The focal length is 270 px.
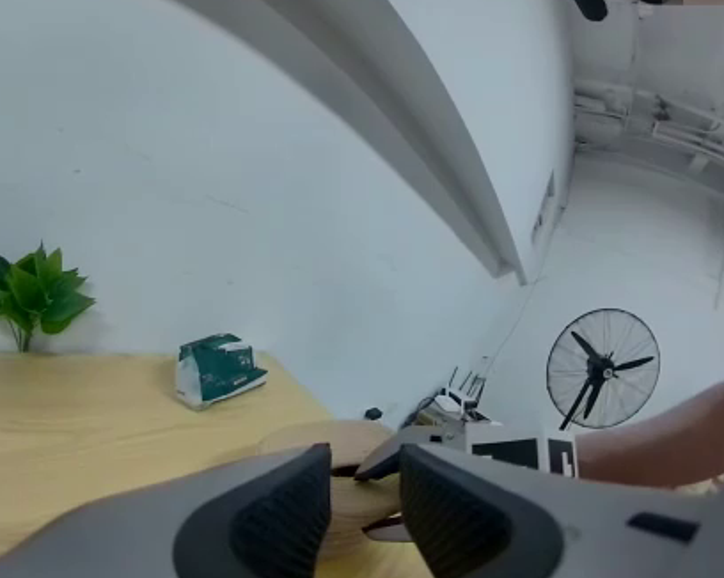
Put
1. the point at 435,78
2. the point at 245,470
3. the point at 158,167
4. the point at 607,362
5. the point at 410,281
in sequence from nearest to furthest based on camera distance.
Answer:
the point at 245,470 → the point at 158,167 → the point at 435,78 → the point at 410,281 → the point at 607,362

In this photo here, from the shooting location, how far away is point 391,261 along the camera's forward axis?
36.26 inches

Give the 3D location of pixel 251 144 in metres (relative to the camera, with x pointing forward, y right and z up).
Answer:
(0.465, -0.210, 0.277)

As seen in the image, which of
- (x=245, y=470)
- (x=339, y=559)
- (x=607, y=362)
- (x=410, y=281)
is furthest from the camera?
(x=607, y=362)

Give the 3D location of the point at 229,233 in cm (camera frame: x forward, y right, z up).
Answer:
(49.7, -25.9, 11.3)

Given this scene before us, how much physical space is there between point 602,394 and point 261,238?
2177 mm

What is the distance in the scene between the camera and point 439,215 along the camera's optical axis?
1050 millimetres

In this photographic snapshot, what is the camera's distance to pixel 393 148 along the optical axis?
73.3 centimetres

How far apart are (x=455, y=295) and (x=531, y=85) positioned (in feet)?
3.698

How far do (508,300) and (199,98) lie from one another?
105.46 inches

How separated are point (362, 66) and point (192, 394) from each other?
2.520ft

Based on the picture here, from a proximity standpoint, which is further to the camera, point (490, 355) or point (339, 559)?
point (490, 355)

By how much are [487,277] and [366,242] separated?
1363 millimetres

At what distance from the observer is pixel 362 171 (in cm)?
68.6

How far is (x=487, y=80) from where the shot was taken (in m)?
0.656

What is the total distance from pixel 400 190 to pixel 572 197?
2.690m

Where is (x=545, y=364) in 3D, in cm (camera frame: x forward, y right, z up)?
(216.1, 174.0, -68.8)

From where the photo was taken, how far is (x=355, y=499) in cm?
21.9

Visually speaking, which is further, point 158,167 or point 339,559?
point 158,167

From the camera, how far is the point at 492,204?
1.092m

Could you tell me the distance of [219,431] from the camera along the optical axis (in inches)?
13.55

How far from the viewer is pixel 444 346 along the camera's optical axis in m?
1.661
